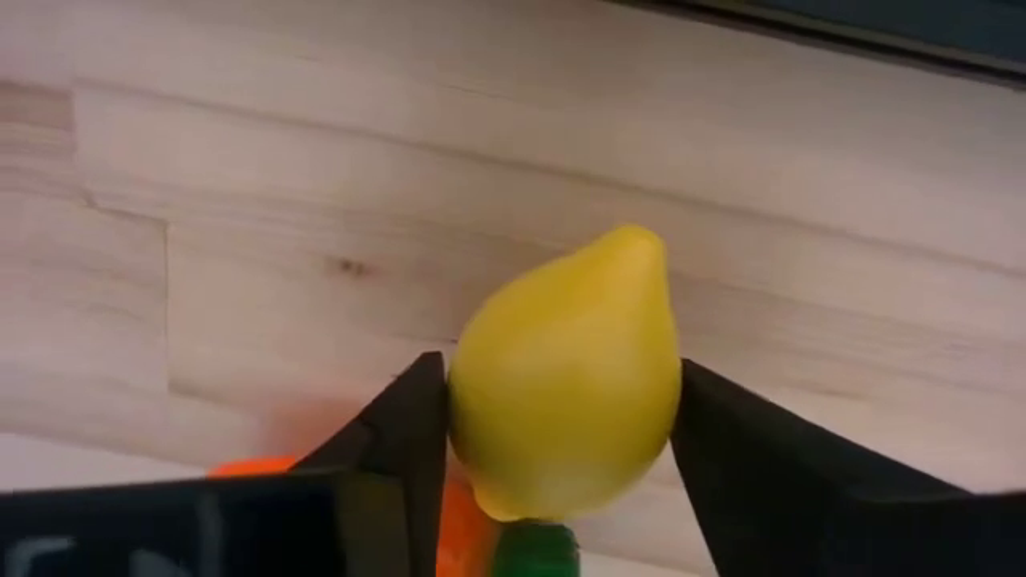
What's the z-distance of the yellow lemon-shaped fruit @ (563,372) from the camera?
Somewhere near 8.8 cm.
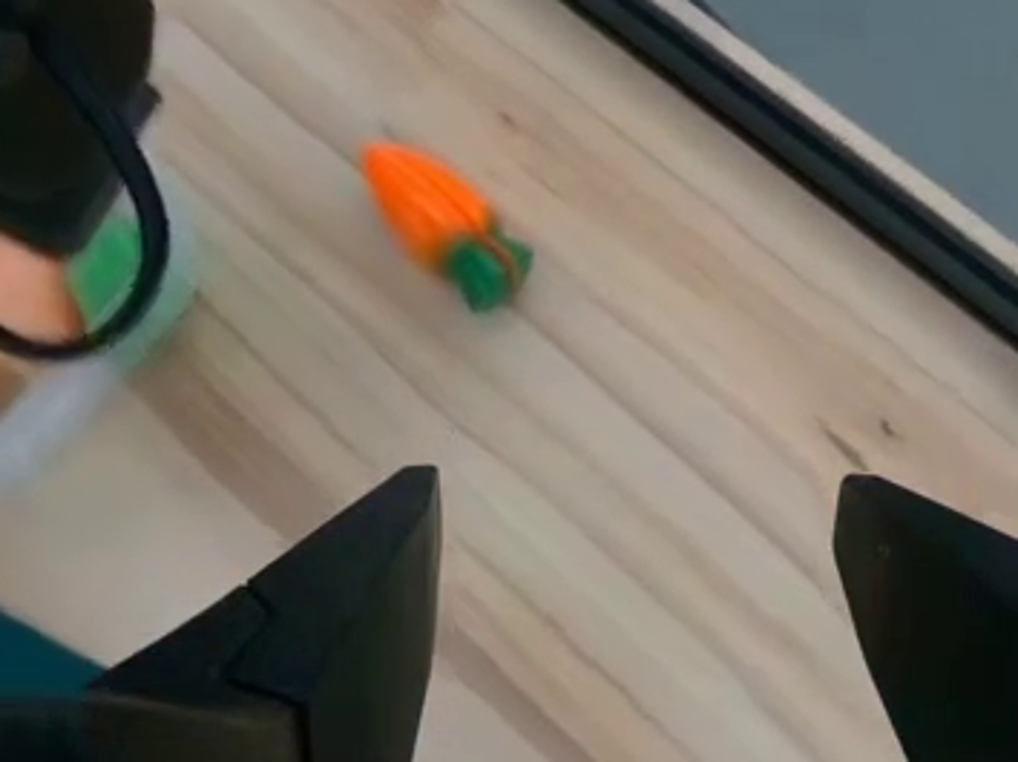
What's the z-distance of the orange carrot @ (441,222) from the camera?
Somewhere near 40.0 cm.
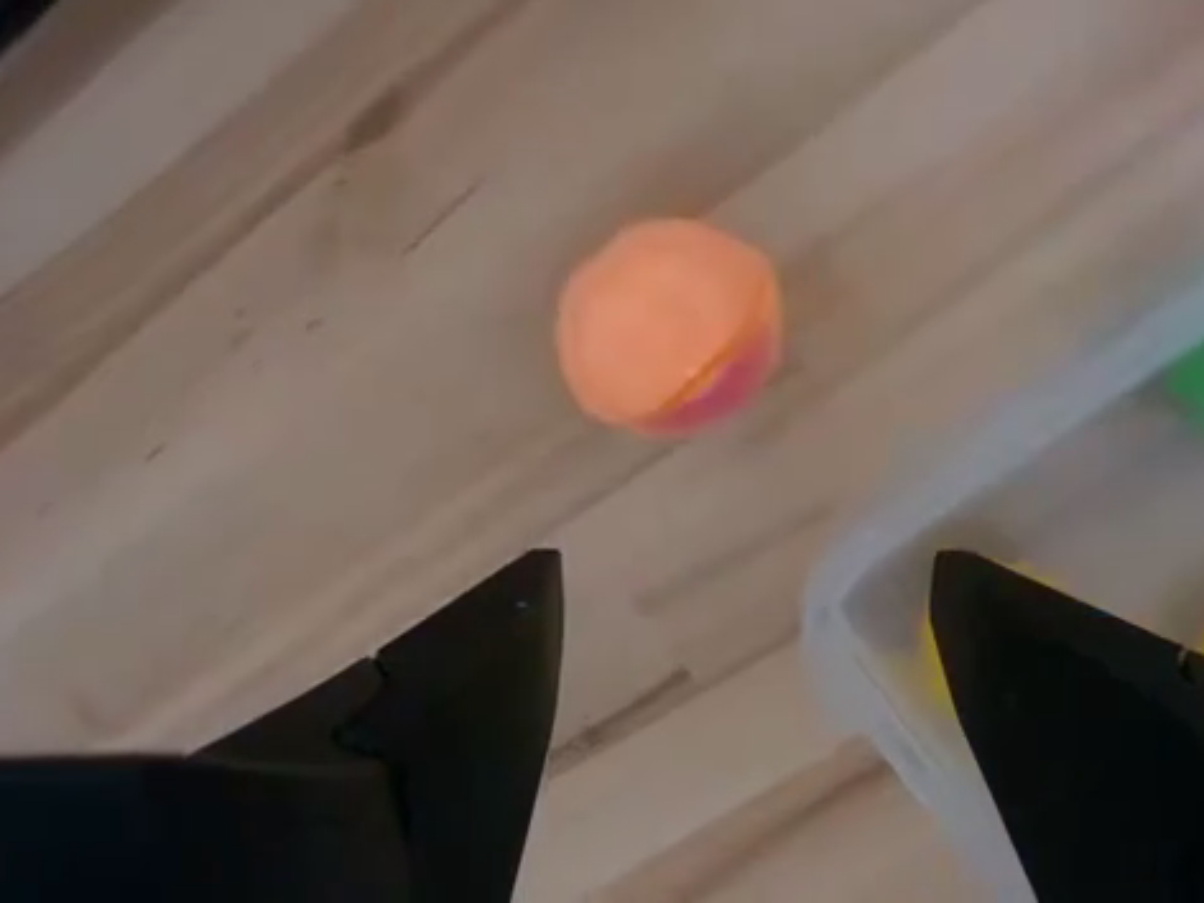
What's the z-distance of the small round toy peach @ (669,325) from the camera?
Somewhere near 18.1 cm.
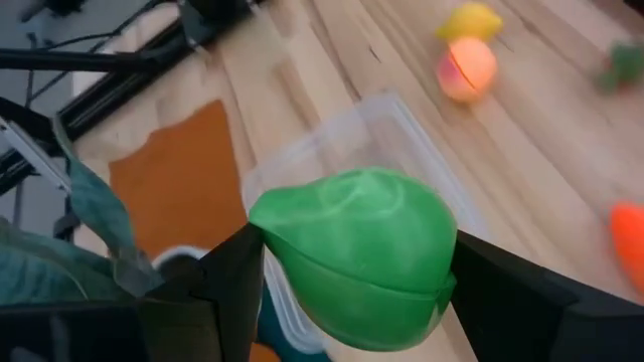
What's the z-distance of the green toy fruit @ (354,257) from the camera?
Somewhere near 7.7 cm.
